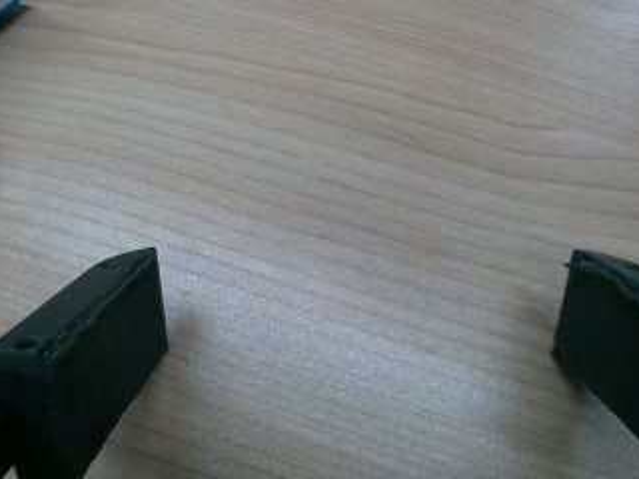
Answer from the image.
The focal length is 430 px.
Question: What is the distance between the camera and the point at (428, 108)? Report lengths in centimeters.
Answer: Roughly 13.1 centimeters

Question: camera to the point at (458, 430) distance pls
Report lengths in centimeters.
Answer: Roughly 9.0 centimeters

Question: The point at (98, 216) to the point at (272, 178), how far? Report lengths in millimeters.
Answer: Roughly 47 millimeters

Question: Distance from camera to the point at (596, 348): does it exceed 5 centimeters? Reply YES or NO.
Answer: YES

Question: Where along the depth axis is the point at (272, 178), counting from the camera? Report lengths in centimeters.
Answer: Roughly 11.9 centimeters

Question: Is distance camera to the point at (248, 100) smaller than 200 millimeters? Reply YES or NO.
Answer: YES

